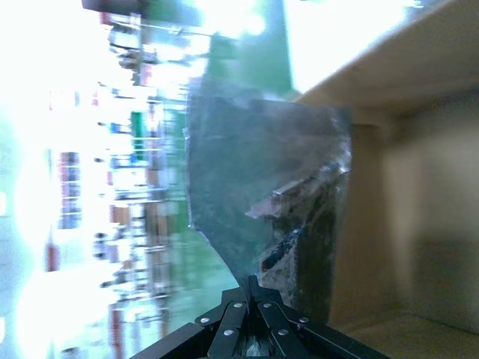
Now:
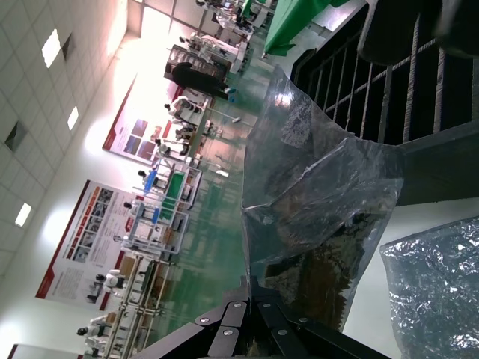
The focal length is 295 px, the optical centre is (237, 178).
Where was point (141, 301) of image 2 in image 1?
[148, 242]
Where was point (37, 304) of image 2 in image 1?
[50, 275]
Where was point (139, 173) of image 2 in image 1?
[98, 124]
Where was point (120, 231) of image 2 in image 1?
[103, 187]
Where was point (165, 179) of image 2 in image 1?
[128, 122]
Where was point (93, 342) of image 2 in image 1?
[120, 290]
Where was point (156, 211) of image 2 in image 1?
[131, 157]
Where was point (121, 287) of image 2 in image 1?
[123, 237]
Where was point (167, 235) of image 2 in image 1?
[151, 176]
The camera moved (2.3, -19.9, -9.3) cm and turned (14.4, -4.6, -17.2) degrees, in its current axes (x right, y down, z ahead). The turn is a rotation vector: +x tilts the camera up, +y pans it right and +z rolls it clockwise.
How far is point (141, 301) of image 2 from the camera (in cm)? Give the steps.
Match in image 1: (148, 242)
Lens distortion: small
Without the rotation = (148, 242) rotated by (-14.4, 4.6, 17.2) degrees = (140, 294)
Shift in y = 294 - 301 = -7 px, too small to triangulate
Depth ~ 578.6 cm
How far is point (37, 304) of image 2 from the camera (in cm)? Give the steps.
Match in image 1: (50, 275)
Lens distortion: small
Without the rotation = (50, 275) rotated by (-14.4, 4.6, 17.2) degrees = (34, 295)
Shift in y = 295 - 304 = -9 px, too small to triangulate
Depth ~ 582.3 cm
